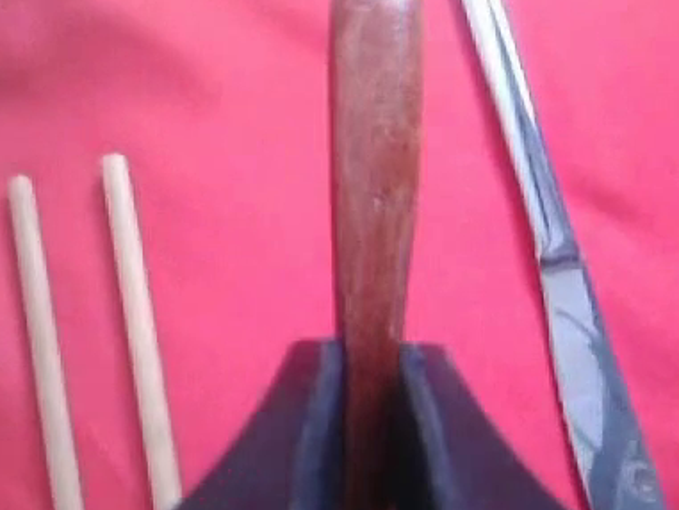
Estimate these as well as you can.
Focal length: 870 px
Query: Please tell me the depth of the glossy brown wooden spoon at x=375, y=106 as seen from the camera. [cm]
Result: 9.2 centimetres
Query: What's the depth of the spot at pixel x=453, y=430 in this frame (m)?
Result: 0.093 metres
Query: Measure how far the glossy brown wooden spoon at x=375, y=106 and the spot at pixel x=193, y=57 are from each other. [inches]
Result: 6.5 inches
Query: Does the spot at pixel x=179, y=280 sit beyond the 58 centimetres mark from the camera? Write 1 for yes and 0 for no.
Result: 0
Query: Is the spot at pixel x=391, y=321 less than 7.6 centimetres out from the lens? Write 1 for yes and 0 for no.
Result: 0
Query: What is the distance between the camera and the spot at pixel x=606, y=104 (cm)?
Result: 23.6 centimetres
